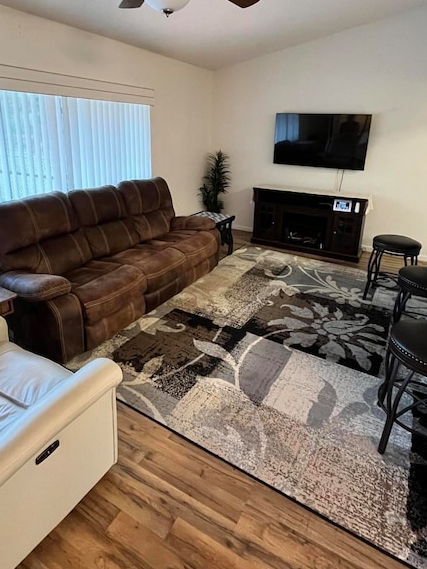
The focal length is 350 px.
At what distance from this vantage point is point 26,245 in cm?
270

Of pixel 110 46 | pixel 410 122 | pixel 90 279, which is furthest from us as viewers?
pixel 410 122

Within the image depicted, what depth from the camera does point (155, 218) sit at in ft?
12.9

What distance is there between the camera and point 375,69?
13.2ft

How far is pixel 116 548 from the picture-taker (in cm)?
159

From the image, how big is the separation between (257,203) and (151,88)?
2.10m

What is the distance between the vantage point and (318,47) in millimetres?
4235

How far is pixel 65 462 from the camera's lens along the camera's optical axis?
1.53 m

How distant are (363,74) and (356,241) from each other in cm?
214

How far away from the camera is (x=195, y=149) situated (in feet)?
17.0

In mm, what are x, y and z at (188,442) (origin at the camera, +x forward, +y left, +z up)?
(2025, 134, -807)

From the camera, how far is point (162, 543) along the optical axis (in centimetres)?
160

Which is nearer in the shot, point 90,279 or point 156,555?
point 156,555

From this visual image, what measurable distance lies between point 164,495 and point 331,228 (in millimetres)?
3710

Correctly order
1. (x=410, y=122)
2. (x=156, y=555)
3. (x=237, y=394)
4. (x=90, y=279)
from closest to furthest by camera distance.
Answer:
(x=156, y=555), (x=237, y=394), (x=90, y=279), (x=410, y=122)

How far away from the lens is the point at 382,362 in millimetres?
2686

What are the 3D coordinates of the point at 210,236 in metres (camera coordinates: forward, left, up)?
(3.89, 0.04, 0.57)

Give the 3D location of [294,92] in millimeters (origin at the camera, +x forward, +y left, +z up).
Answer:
(4581, -1143, 2725)

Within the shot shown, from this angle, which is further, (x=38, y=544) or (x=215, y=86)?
(x=215, y=86)

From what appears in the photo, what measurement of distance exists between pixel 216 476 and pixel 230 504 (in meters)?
0.14

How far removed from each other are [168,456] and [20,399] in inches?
30.5

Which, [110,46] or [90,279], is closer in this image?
[90,279]

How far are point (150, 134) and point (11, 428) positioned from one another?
3.77 metres
